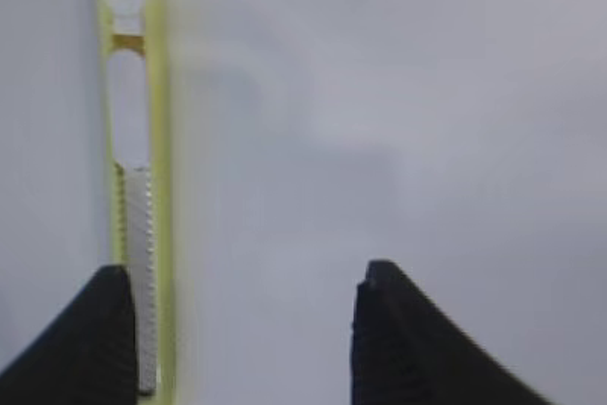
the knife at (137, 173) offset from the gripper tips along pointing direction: 6 cm
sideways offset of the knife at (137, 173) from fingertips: 2 cm left
